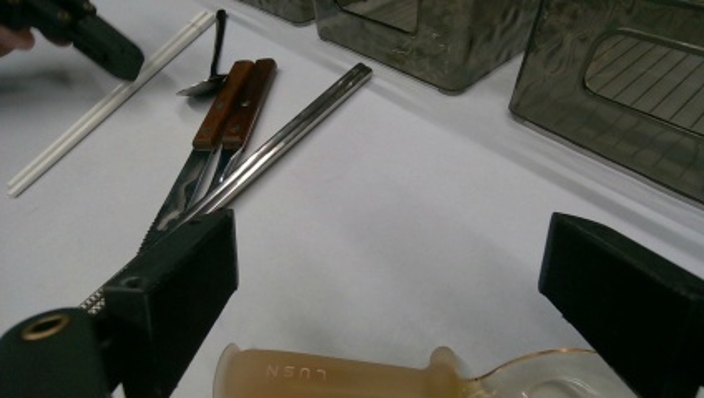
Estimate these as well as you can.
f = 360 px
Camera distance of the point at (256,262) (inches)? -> The camera is 6.5 inches from the point at (256,262).
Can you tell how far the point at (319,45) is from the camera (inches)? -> It's roughly 12.0 inches from the lens.
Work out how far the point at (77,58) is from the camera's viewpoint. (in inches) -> Its depth is about 13.2 inches.
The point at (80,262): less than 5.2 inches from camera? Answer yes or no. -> no
